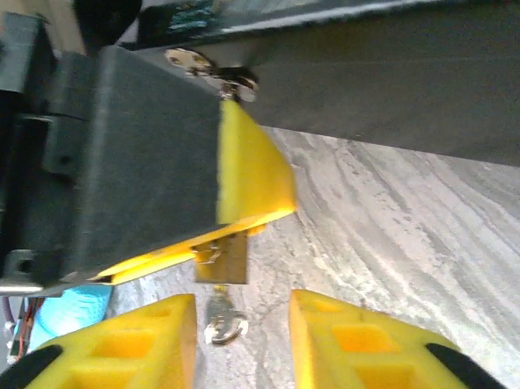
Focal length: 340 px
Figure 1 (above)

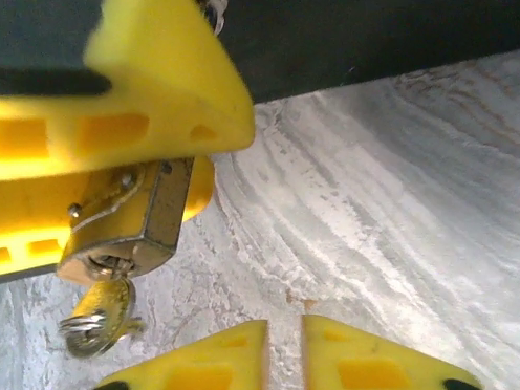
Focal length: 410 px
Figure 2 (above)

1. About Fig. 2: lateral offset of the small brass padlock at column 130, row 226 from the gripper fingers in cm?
left: 2.7 cm
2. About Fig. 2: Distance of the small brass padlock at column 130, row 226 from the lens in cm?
about 6.9 cm
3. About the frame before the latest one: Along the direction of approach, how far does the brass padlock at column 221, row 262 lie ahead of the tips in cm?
about 1.5 cm
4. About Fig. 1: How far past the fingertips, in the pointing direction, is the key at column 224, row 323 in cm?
about 0.8 cm
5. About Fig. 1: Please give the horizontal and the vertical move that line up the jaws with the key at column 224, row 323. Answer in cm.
left: 0.6 cm, down: 1.4 cm
